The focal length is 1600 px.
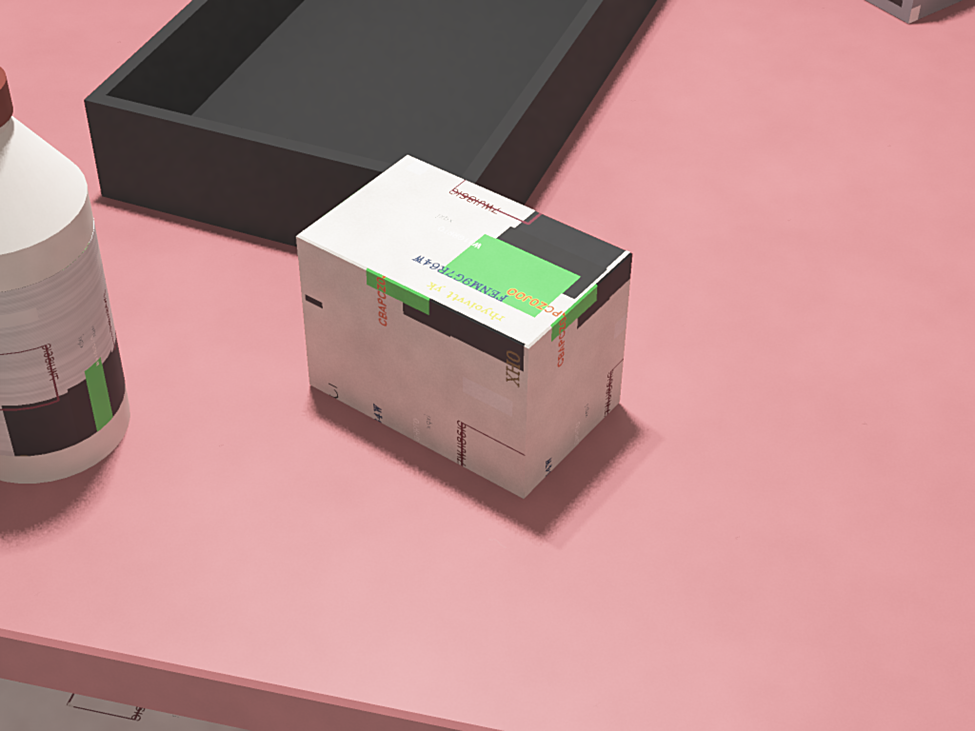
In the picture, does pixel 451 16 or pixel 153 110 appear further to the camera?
pixel 451 16

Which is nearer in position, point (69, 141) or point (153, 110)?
point (153, 110)

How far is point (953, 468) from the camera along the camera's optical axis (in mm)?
636

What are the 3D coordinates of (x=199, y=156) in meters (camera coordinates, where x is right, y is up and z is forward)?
(-0.131, 0.095, 0.727)

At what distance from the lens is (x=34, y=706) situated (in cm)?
155.8

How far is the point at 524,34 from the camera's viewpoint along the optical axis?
0.879 metres

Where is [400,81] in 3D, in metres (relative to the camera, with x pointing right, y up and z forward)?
(-0.046, 0.149, 0.842)

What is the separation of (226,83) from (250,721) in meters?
0.388

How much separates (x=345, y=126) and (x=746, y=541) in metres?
0.325

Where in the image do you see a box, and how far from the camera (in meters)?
(465, 321), 0.583 meters

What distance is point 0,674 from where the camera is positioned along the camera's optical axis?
589 mm

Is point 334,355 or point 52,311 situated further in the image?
point 334,355

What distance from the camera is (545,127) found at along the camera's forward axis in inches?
30.12

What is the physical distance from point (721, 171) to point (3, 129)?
36.8 cm

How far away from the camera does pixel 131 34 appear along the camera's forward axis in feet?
2.891

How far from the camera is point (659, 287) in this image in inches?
28.34

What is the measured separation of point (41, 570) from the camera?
1.945ft

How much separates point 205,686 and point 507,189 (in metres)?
0.280
